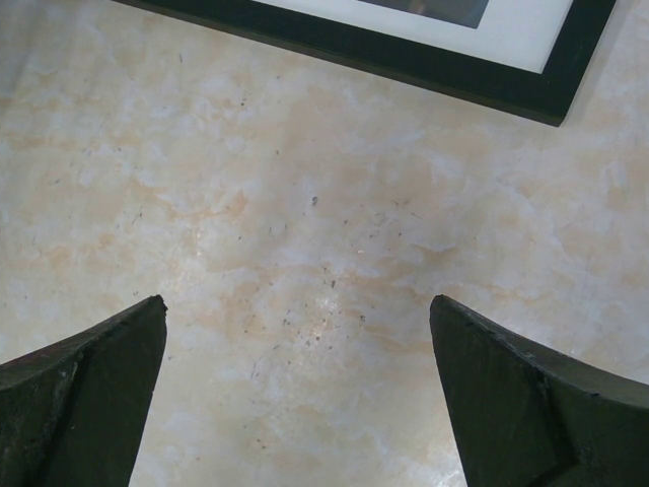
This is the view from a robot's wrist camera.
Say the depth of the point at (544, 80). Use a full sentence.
As far as I can tell, the point at (544, 80) is 258 mm from the camera.
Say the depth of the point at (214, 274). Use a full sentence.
As far as I can tell, the point at (214, 274) is 308 mm from the camera.
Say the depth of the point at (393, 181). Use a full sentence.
As far as I can tell, the point at (393, 181) is 283 mm from the camera.
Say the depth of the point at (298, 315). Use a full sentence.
As far as I can tell, the point at (298, 315) is 291 mm from the camera.
